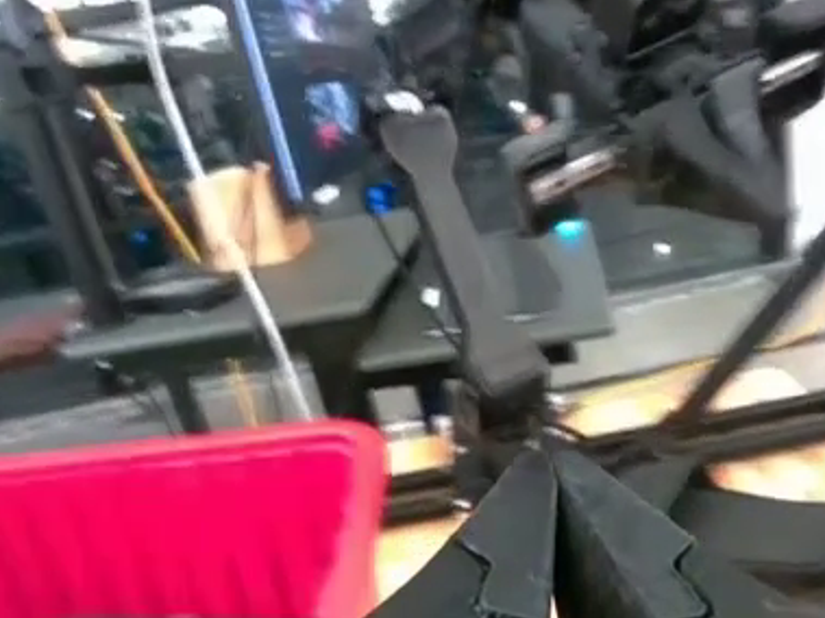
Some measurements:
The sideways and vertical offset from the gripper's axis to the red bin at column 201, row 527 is 21.0 cm to the left and 22.3 cm down.
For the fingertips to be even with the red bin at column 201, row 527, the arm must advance 32.4 cm.
